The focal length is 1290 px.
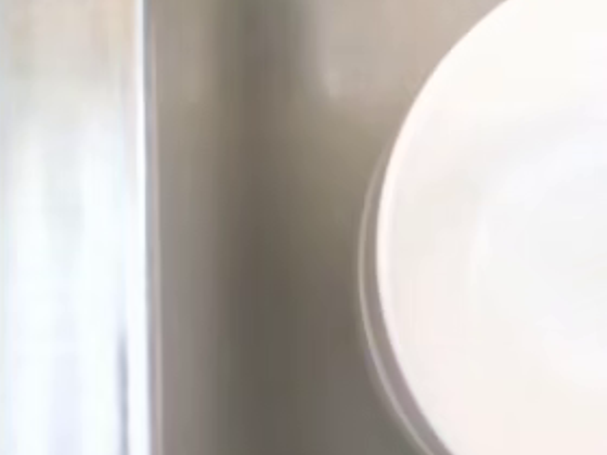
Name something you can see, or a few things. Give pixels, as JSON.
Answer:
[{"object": "sink divider", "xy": [59, 228]}]

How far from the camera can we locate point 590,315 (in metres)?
0.305

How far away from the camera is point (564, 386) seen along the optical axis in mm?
303

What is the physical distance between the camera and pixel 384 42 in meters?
0.433

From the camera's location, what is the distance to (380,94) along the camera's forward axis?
432 mm
